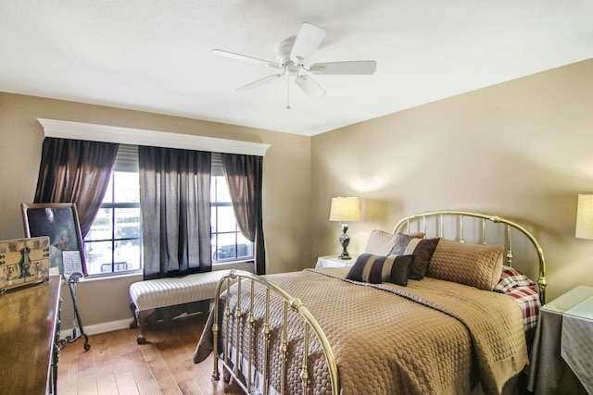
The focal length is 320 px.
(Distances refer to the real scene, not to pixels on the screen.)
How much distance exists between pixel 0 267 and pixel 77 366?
151 cm

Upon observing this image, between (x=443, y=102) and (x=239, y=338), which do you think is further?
(x=443, y=102)

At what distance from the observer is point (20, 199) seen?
3004 mm

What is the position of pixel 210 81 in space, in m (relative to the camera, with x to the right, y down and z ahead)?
(-0.73, -0.99, 2.71)

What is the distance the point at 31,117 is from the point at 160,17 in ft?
7.26

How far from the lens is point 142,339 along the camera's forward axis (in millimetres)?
3059

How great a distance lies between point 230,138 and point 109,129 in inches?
54.5

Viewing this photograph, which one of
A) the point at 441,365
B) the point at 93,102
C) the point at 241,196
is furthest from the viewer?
the point at 241,196

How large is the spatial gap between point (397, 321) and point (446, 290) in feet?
2.48

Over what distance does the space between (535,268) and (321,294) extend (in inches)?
69.6

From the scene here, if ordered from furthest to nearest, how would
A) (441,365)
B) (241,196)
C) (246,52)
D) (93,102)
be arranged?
(241,196) → (93,102) → (246,52) → (441,365)

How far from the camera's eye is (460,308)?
1.85m

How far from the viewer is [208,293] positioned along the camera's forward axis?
342 centimetres

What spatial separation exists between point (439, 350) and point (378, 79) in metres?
2.05

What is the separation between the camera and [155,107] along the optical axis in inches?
136

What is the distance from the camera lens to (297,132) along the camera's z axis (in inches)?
185

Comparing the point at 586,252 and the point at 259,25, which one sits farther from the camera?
the point at 586,252

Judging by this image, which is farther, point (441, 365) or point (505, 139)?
point (505, 139)

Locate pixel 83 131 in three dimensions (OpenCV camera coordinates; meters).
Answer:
(-2.15, -0.66, 3.21)

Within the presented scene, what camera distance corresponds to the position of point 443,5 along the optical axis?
1.66 metres

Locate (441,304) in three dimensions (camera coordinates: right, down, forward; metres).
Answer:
(0.86, 0.64, 1.88)

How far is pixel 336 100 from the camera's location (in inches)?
127

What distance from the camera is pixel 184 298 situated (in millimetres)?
3287
